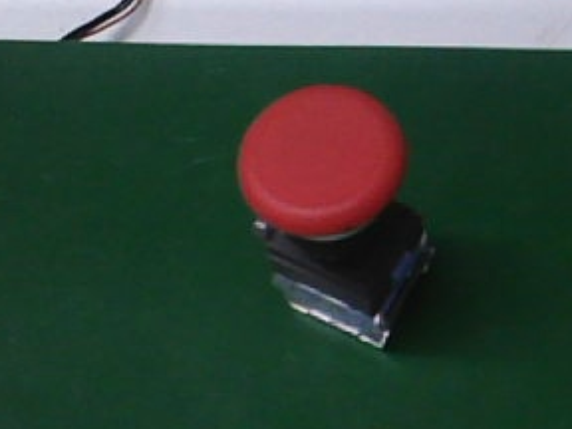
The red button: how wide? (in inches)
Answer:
1.4
